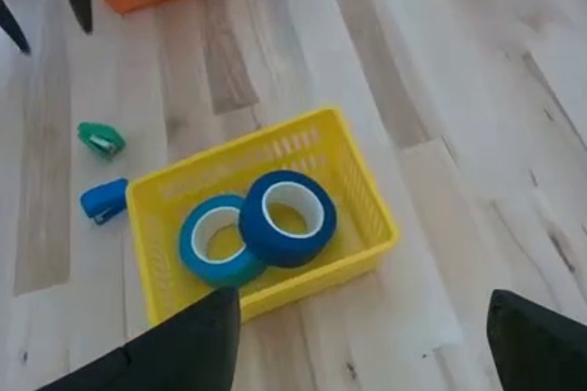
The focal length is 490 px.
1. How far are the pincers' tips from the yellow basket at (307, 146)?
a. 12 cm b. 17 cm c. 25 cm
c
